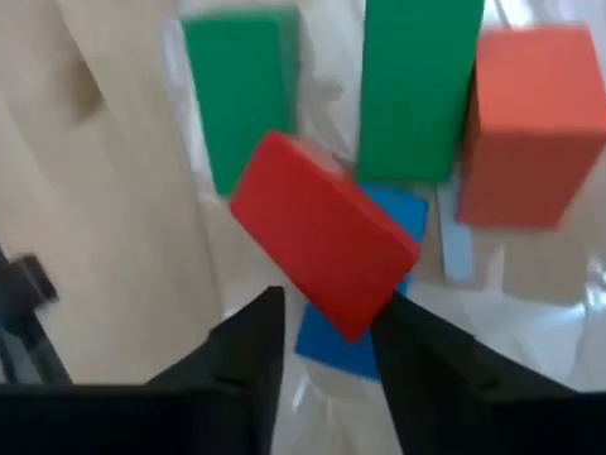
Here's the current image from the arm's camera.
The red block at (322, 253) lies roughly 18 mm from the fingertips.
